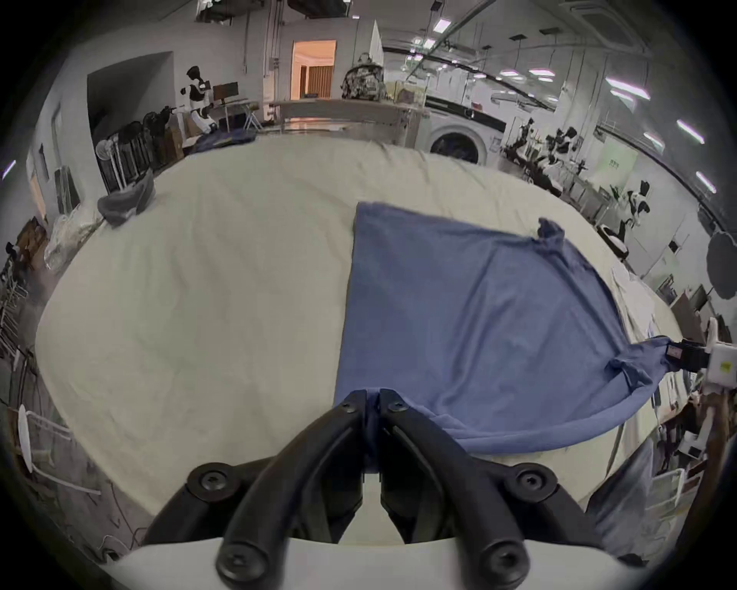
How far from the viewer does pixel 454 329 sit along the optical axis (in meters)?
0.250

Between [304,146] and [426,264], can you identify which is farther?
[304,146]

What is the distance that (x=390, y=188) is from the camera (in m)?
0.457

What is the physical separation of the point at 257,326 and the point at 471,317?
258 mm

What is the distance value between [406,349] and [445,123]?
1.467m

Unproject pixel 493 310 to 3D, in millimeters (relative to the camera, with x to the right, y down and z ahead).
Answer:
(176, 21, 276)

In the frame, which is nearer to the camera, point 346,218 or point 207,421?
point 207,421

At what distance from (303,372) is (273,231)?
0.226m

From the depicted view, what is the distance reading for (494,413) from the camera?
0.626 feet

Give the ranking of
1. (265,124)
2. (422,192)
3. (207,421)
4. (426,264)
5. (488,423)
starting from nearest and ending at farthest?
1. (207,421)
2. (488,423)
3. (426,264)
4. (422,192)
5. (265,124)

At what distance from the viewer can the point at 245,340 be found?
206 millimetres

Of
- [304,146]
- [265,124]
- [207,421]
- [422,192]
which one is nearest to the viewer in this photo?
[207,421]

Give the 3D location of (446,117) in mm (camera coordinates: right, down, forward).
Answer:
(484, -1107, 1012)

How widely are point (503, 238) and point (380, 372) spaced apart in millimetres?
376

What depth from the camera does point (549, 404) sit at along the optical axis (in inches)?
7.64

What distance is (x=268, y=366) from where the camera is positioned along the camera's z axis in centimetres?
19.6

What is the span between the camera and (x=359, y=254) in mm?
302

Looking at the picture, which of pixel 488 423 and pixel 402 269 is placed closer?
pixel 488 423

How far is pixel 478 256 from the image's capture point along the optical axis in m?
0.343

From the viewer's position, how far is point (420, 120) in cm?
105.8

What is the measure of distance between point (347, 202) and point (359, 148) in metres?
0.452

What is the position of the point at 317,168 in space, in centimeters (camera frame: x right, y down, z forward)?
(-13.1, -32.2, 48.7)

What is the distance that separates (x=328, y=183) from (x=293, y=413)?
1.449 ft
